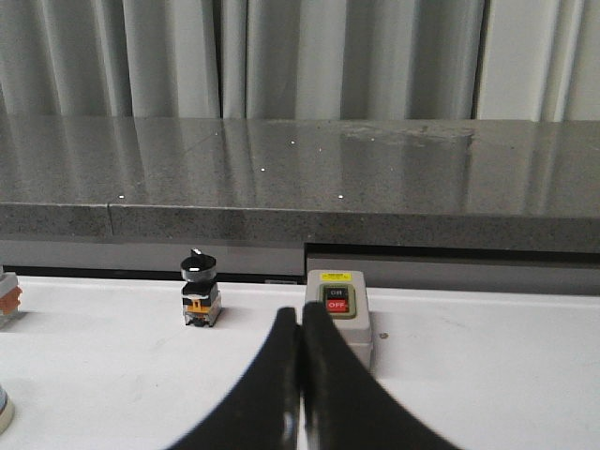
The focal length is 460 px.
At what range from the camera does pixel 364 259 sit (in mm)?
533

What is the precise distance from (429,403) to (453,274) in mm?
190

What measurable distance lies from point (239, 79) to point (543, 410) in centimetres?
88.5

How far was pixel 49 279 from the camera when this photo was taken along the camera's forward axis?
56.1 centimetres

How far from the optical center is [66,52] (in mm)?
1080

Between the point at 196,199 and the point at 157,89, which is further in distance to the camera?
the point at 157,89

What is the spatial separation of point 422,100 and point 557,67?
27.8 centimetres

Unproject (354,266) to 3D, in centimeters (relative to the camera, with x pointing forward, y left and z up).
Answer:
(53.8, -6.7, -6.1)

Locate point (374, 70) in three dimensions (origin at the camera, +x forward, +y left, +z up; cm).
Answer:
(106.1, -17.8, 32.8)

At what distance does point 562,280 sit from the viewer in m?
0.513

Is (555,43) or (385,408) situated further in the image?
(555,43)

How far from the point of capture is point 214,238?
52.3cm

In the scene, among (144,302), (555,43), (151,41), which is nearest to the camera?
(144,302)

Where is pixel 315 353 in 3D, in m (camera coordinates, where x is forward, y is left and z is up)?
(0.087, -0.003, -0.026)

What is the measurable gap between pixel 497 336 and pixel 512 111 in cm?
73.8

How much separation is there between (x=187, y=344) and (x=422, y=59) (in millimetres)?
834

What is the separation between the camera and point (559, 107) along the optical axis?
3.284ft

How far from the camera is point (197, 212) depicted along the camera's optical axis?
513 mm

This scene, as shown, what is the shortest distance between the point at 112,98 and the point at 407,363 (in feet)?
3.151

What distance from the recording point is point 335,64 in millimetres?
1033

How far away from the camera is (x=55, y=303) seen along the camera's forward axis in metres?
0.511

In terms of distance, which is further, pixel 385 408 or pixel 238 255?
pixel 238 255

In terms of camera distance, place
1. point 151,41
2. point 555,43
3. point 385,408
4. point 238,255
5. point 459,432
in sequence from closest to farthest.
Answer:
1. point 385,408
2. point 459,432
3. point 238,255
4. point 555,43
5. point 151,41
